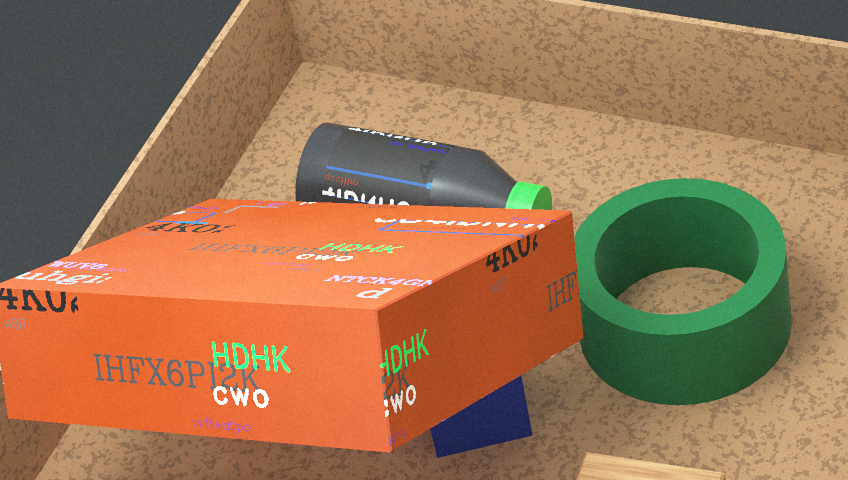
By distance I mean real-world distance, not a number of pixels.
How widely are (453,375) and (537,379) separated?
18.5cm

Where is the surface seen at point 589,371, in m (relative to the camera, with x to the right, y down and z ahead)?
(0.078, 0.062, 1.274)

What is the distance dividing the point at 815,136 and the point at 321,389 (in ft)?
1.256

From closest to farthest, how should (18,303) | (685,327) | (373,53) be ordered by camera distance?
(18,303) < (685,327) < (373,53)

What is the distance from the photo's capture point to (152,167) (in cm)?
132.9

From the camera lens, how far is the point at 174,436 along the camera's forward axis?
128.5 cm

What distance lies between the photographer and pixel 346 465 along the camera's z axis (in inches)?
49.45

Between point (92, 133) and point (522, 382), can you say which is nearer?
point (522, 382)

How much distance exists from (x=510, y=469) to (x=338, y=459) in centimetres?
8.2

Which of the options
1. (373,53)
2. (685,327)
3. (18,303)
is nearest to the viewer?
(18,303)

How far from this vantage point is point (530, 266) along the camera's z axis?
1.146 m

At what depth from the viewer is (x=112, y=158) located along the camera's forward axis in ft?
4.714

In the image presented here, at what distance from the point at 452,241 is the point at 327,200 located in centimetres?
19.8

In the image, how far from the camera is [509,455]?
124.5 cm

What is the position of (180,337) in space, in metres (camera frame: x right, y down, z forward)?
(-0.098, 0.039, 1.098)

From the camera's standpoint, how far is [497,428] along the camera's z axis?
4.082ft

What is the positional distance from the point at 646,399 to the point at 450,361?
0.616ft

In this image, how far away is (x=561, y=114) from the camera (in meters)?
1.403

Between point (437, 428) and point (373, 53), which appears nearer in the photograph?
point (437, 428)

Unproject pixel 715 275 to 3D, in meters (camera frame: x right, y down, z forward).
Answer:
(0.140, 0.017, 1.306)

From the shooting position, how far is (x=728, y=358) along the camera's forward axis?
123.4 cm

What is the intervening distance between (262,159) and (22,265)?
135 mm
